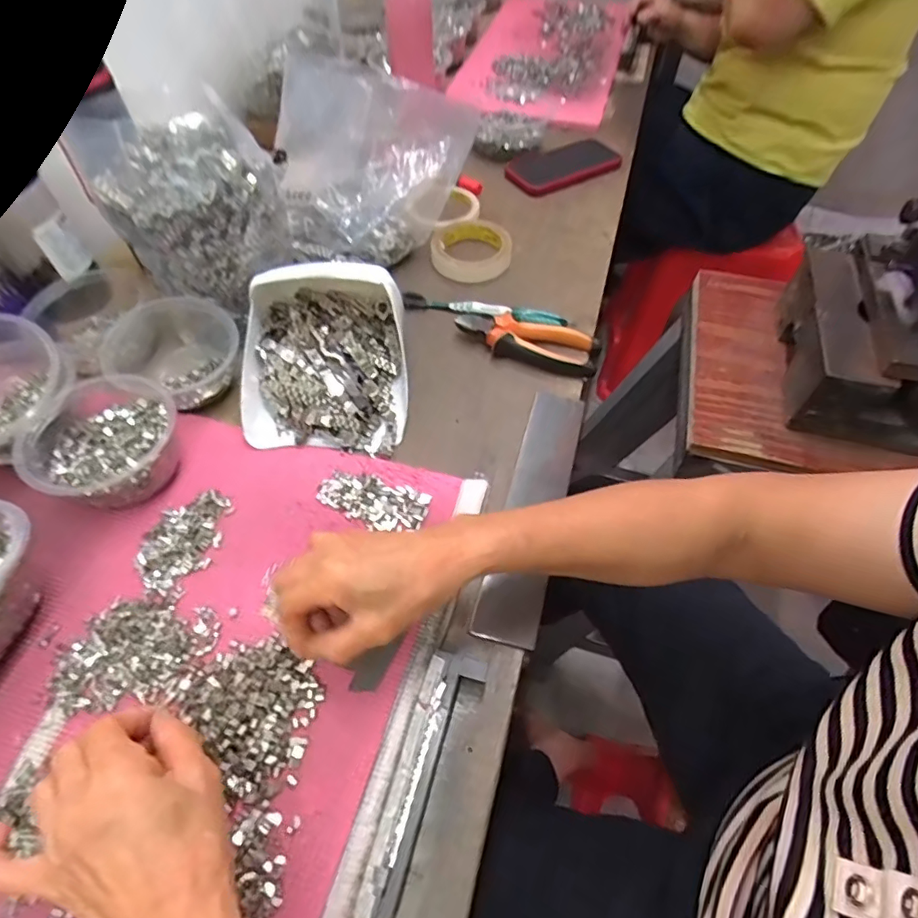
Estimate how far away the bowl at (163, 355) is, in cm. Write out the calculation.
Edge pixels: (98, 353), (238, 353)
Real size across the line of sight: about 13.7 cm
Apparent size = 238 - 98 = 140 px
Focal length: about 540 px
Distance from the camera = focal length * real size / apparent size = 540 * 13.7 / 140 = 52.8 cm
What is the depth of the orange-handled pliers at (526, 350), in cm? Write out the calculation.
Edge pixels: (455, 326), (593, 358)
Real size across the line of sight: about 15.1 cm
Apparent size = sqrt((593 - 455)^2 + (358 - 326)^2) = 142 px
Distance from the camera = focal length * real size / apparent size = 540 * 15.1 / 142 = 57.4 cm
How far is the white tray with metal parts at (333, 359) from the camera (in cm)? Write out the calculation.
Edge pixels: (324, 262), (324, 447)
Real size across the line of sight: about 17.5 cm
Apparent size = 447 - 262 = 185 px
Distance from the camera = focal length * real size / apparent size = 540 * 17.5 / 185 = 51.1 cm
